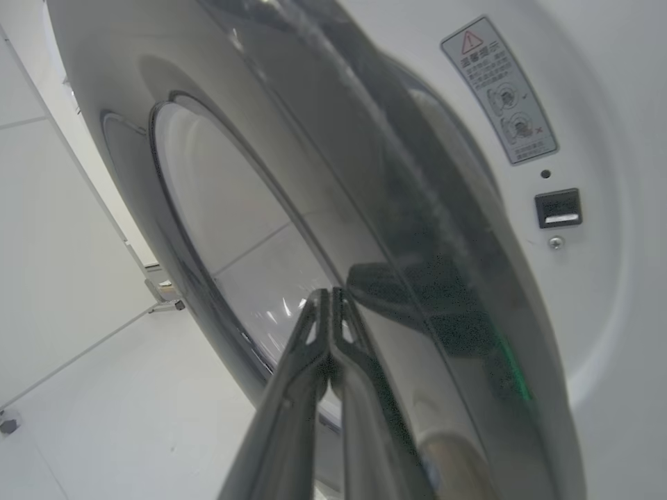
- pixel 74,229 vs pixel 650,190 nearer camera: pixel 650,190
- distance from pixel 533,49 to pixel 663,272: 5.9 inches
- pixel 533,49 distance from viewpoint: 7.8 inches
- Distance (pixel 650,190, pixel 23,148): 95.3 inches
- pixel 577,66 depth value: 7.3 inches
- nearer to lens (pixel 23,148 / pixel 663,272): pixel 663,272
